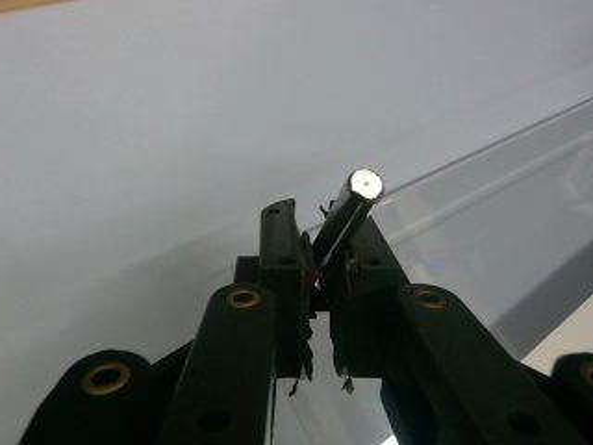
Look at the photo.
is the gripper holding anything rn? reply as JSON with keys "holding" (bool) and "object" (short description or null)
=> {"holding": true, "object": "shiny metal rod or pin with a round flat end"}
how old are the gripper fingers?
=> Can't tell from the photo
Which one is more in the foreground, the point at (145, 295) or the point at (456, 195)?
=> the point at (145, 295)
Which one is more in the foreground, the point at (525, 312) or the point at (315, 369)?
=> the point at (315, 369)
I need to know which of the metal corner pin at (354, 199) and the point at (95, 41) is farther from the camera.
=> the point at (95, 41)
Give the depth of the point at (560, 169) relative to the camera.
=> approximately 20.9 centimeters
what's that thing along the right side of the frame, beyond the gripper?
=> Clear plastic sheet or container
